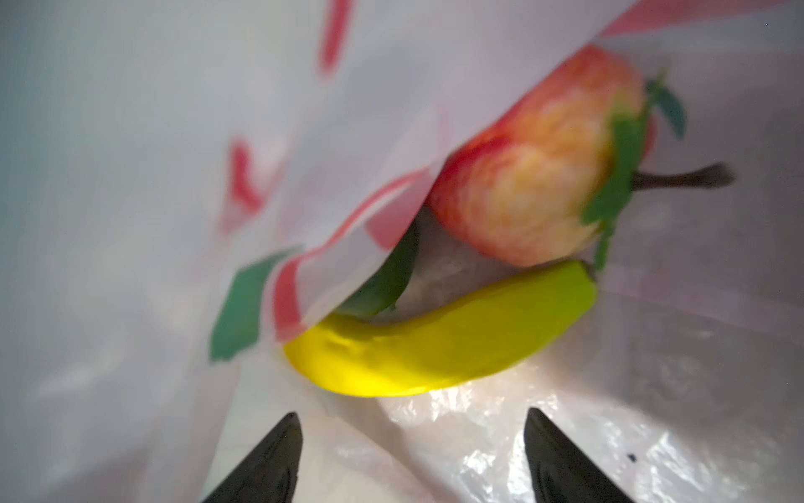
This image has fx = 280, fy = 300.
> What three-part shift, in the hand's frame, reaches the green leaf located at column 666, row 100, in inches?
3.3 inches to the right, 3.5 inches up, 1.6 inches forward
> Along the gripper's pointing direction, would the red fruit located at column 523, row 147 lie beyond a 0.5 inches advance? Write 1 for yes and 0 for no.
1
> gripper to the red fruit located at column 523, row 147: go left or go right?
right
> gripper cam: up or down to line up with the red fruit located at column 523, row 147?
up
